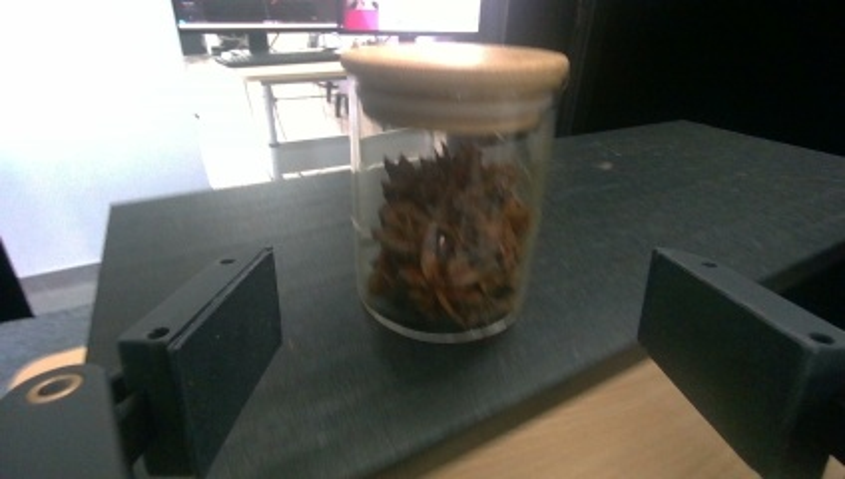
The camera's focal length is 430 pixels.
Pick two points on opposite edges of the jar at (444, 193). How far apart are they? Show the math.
Real size ≈ 5.9 cm
Opposite edges: (353, 193), (541, 193)
Size in the image = 541 − 353 = 188 px
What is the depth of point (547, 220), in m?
0.226
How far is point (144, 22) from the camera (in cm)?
132.0
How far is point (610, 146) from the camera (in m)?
0.351
